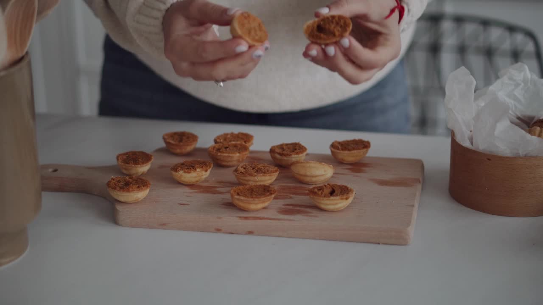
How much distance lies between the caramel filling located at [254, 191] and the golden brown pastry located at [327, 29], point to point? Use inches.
My estimate is 6.7 inches.
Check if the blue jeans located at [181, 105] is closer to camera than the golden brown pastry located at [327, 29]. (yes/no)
no
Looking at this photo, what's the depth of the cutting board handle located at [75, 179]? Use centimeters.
Roughly 79.8 centimeters from the viewpoint.
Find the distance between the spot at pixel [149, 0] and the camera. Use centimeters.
83.7 centimeters from the camera.
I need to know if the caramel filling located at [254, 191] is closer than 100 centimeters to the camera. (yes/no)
yes
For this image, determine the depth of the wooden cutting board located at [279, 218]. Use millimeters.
720 millimeters.
